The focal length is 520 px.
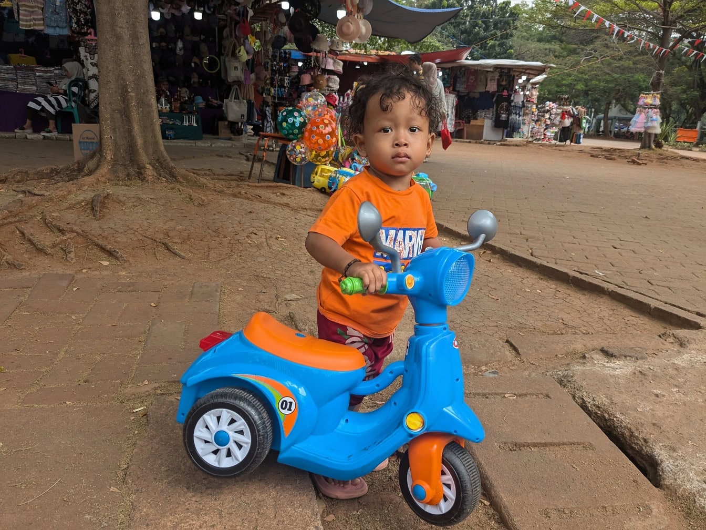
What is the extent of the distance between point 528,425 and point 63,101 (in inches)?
470

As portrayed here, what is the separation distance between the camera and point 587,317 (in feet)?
11.7

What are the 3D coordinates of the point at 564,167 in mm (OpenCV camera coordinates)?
(5296, -2422, 13047)

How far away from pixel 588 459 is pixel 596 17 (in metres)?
14.7

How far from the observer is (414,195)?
5.96ft

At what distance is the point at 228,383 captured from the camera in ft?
5.52

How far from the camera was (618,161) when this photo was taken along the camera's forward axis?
15.8 meters

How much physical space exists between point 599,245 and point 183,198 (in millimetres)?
4141

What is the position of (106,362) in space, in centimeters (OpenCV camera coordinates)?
(-120, 47, 253)

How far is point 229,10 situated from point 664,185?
31.6 feet

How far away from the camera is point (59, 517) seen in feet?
5.06

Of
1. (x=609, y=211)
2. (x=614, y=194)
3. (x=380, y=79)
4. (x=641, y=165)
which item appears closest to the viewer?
(x=380, y=79)

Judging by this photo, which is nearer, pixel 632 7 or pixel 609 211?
pixel 609 211

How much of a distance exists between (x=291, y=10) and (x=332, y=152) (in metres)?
5.96

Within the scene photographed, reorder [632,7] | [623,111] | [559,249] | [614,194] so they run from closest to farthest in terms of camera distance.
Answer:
[559,249] → [614,194] → [632,7] → [623,111]

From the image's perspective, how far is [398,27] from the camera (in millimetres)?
11555

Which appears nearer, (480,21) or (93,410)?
(93,410)

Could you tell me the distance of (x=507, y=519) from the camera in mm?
1693

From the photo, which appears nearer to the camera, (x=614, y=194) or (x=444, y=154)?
(x=614, y=194)

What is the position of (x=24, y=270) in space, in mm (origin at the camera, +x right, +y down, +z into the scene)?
(-2307, 39, 3672)

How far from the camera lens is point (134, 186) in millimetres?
4859

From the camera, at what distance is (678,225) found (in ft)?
21.3

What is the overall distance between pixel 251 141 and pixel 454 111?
11847 millimetres
